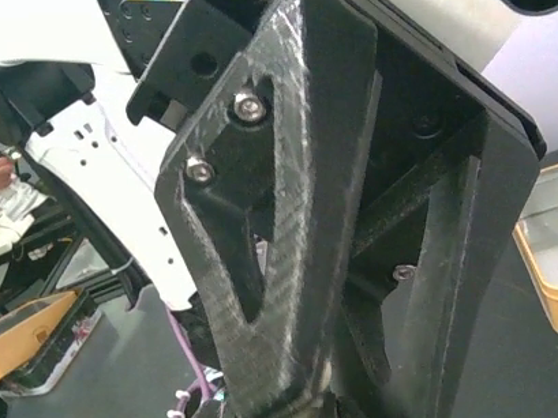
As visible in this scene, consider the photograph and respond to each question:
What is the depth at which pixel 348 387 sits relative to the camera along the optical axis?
10.7 centimetres

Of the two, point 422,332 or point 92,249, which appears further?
point 92,249

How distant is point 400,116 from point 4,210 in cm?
154.3

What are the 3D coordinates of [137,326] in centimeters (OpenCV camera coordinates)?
(-21.4, 17.7, 78.9)

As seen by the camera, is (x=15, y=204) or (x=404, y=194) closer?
(x=404, y=194)

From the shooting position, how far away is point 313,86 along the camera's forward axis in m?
0.093

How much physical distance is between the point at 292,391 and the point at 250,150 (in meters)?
0.056

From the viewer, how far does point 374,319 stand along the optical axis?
5.18 inches

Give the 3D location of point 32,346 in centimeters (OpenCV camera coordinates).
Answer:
(-35.5, 19.8, 74.4)

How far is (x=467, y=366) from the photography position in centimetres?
47.0

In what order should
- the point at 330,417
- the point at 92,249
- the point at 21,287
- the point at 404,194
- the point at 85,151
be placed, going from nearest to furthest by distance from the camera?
the point at 330,417
the point at 404,194
the point at 85,151
the point at 92,249
the point at 21,287

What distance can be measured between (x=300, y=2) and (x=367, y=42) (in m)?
0.014

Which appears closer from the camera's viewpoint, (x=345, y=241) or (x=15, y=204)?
(x=345, y=241)

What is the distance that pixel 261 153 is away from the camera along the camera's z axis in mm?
116

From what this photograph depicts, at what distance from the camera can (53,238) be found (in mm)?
1341

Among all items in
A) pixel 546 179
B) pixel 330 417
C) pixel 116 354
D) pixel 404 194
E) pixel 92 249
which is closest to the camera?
pixel 330 417

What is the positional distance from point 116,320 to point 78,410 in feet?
0.581

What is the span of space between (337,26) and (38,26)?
28.4 centimetres

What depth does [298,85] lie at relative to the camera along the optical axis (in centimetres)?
9.4

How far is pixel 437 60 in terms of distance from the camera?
4.73 inches

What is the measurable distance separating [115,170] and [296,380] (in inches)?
15.48

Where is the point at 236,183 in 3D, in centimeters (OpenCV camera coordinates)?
(-1.0, -0.6, 12.2)

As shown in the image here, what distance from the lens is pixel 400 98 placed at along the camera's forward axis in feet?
0.403
